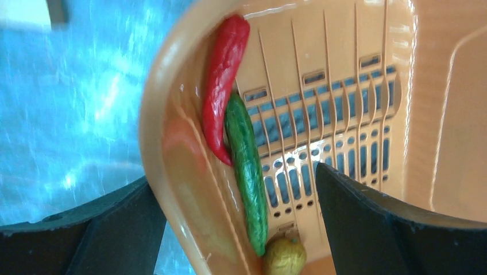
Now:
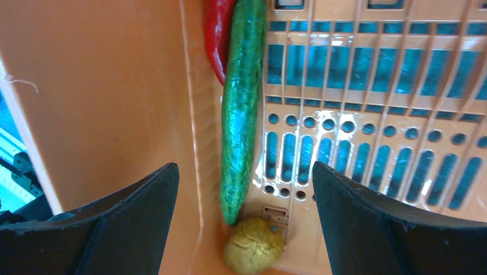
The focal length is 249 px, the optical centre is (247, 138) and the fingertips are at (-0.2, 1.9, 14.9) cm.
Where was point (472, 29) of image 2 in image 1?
[361, 78]
